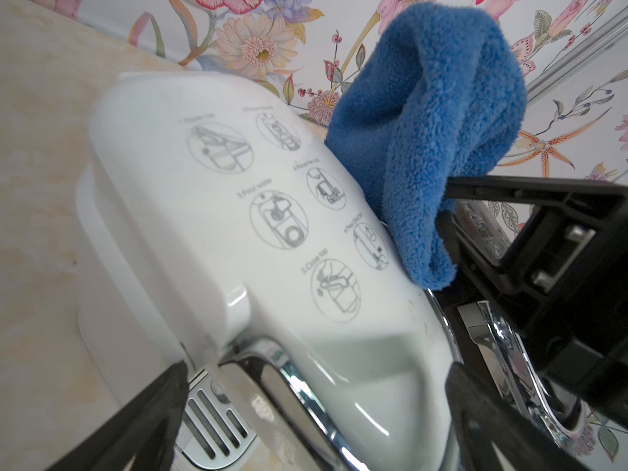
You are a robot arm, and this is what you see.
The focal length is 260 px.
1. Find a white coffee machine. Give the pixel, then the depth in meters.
column 256, row 229, 0.089m
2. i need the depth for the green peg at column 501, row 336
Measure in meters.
No green peg in view
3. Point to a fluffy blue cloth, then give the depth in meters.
column 418, row 134, 0.103m
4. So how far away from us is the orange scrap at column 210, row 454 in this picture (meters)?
Not in the image
